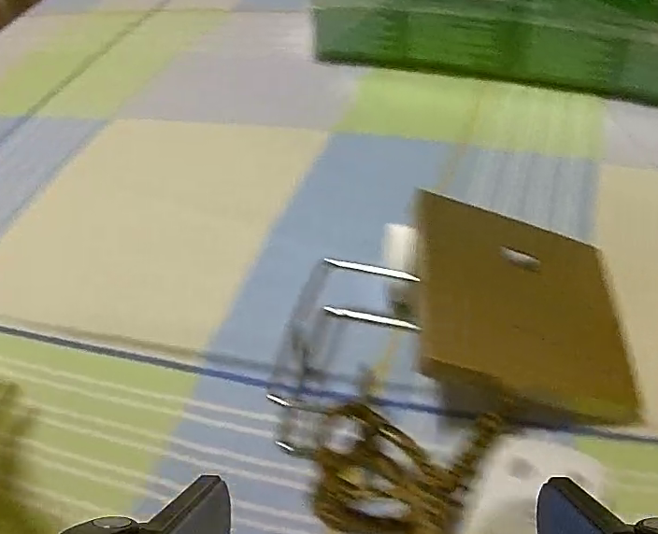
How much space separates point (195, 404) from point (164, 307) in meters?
0.057

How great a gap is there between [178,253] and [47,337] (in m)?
0.073

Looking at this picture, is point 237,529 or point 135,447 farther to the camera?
point 135,447

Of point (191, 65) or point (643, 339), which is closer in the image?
point (643, 339)

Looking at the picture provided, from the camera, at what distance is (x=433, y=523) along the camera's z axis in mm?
202

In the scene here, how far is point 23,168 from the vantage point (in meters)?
0.395

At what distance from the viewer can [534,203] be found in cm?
33.1

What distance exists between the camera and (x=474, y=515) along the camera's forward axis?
0.651 feet

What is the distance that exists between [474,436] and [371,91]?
0.840 ft

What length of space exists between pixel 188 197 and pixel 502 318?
0.602 feet

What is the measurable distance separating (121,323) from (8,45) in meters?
0.387

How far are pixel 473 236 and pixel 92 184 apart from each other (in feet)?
0.717

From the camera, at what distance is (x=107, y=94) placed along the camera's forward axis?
45.2 cm

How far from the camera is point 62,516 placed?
222 mm

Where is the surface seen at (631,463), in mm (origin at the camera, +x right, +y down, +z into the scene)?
(105, 68, 220)

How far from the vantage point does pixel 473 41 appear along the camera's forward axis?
407 mm

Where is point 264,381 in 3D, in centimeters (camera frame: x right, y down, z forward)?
(-2.5, 4.3, 26.3)

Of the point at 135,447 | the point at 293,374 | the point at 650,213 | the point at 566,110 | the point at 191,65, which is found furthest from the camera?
the point at 191,65

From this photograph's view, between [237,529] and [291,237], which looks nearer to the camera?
[237,529]

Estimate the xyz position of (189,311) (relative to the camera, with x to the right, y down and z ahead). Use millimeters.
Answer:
(-59, 18, 294)

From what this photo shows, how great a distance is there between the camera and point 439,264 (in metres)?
0.249

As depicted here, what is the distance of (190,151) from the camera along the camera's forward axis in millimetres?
388

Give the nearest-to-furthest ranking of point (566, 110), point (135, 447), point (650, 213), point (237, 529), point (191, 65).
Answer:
point (237, 529), point (135, 447), point (650, 213), point (566, 110), point (191, 65)
